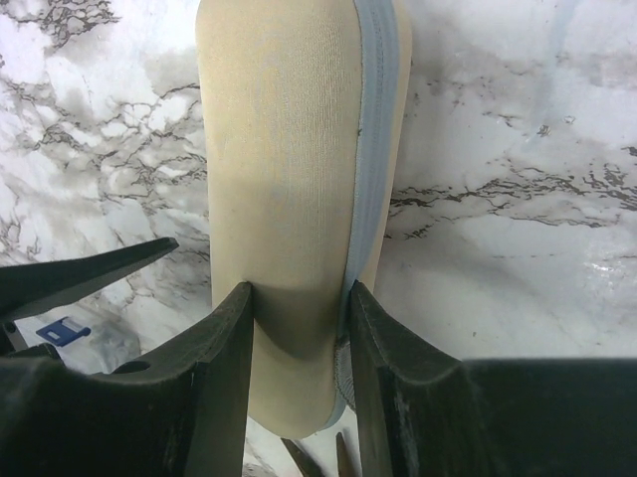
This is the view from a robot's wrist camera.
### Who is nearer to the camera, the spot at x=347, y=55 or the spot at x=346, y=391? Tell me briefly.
Pretty sure it's the spot at x=347, y=55.

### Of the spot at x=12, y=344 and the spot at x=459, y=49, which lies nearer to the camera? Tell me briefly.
Closer: the spot at x=459, y=49

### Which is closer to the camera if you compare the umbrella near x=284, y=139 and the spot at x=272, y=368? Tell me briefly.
The umbrella near x=284, y=139.

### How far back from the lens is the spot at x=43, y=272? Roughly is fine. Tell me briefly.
Around 6 inches.

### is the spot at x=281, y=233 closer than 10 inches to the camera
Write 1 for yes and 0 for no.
1

